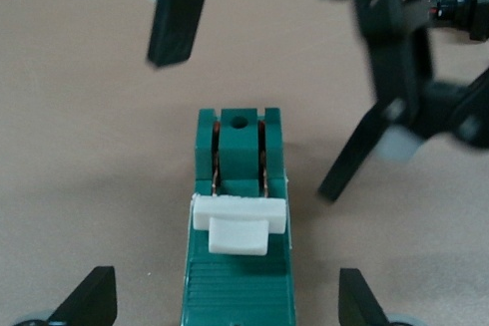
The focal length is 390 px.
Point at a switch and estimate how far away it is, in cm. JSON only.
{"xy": [240, 301], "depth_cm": 14.5}
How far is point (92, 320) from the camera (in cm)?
13.1
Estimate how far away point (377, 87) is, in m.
0.119
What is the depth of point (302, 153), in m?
0.234
